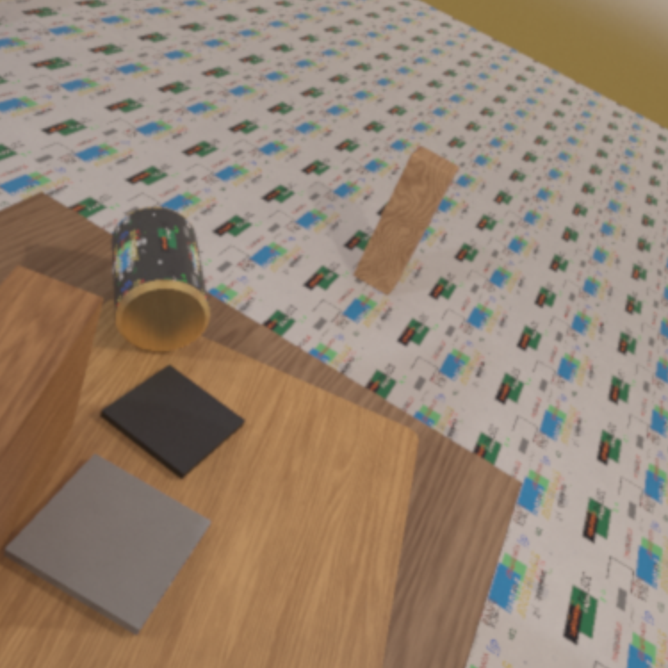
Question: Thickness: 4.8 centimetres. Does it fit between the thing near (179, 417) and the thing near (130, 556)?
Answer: no

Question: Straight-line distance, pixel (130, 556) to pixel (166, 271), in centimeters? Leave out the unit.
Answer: 22.1

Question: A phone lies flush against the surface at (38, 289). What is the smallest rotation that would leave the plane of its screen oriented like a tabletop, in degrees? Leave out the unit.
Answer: 0

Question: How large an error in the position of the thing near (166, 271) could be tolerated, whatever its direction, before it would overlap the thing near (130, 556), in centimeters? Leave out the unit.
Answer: 11.6

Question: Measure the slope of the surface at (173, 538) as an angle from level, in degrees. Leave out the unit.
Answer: 0

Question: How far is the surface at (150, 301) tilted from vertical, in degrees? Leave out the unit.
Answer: 0

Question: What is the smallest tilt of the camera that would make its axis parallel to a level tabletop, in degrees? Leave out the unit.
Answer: 35

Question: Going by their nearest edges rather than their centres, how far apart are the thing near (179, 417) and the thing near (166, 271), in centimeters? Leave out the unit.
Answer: 1.6

